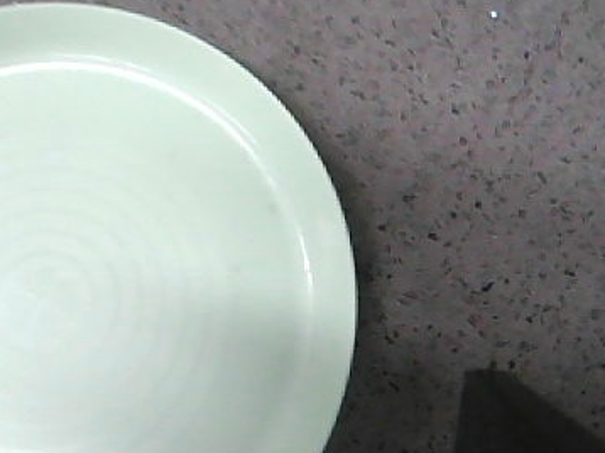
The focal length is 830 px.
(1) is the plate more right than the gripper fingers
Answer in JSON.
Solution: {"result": false}
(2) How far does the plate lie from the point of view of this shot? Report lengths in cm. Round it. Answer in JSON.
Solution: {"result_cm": 26}
